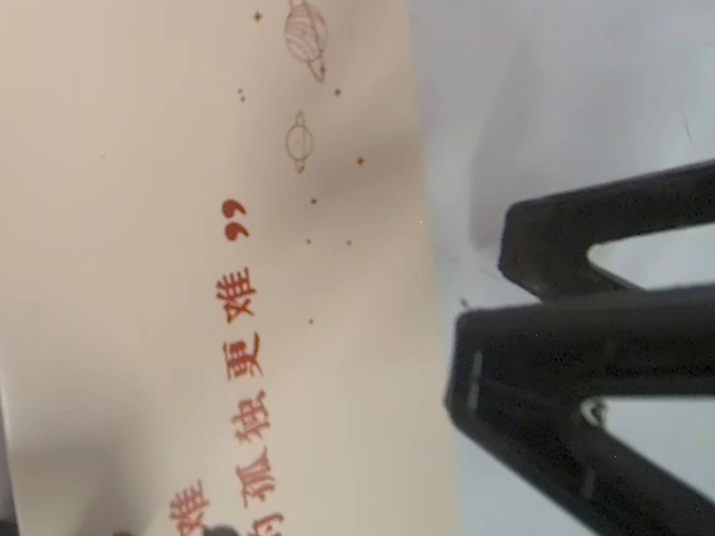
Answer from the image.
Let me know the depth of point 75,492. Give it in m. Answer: About 0.10 m.
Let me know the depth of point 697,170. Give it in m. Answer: About 0.14 m.
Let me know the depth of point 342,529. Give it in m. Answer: About 0.14 m.
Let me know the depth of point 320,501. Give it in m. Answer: About 0.14 m.
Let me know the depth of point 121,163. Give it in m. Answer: About 0.10 m.
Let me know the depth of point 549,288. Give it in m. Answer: About 0.15 m.
